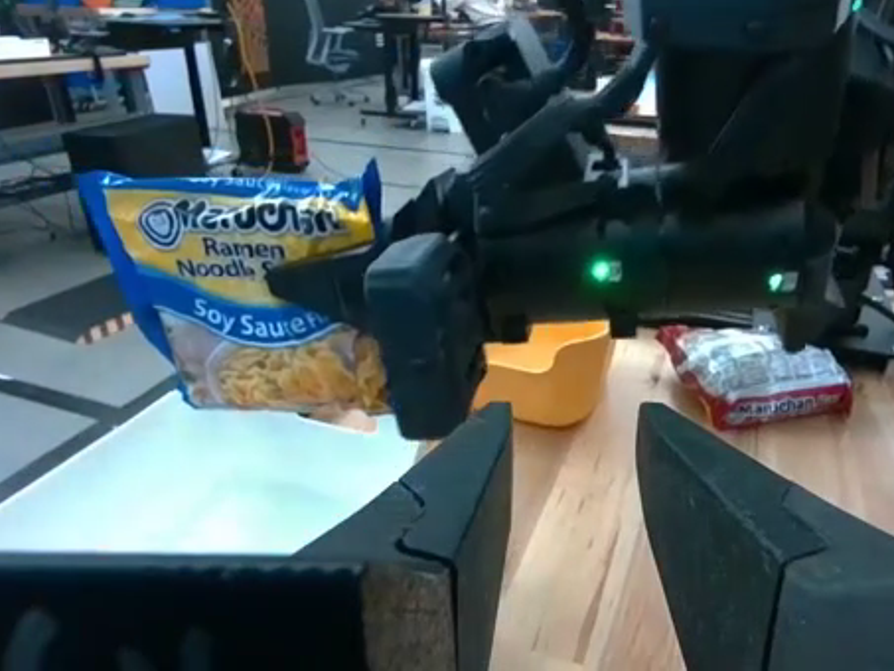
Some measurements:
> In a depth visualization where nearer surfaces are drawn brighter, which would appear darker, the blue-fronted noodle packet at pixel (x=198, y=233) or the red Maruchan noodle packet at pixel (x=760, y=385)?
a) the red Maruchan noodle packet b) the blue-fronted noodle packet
a) the red Maruchan noodle packet
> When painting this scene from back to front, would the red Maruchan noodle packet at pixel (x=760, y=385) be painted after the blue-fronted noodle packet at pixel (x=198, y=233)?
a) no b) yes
a) no
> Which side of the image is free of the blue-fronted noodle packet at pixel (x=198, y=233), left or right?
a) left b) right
b) right
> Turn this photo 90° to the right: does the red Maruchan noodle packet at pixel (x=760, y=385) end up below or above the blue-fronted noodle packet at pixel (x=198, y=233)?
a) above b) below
b) below
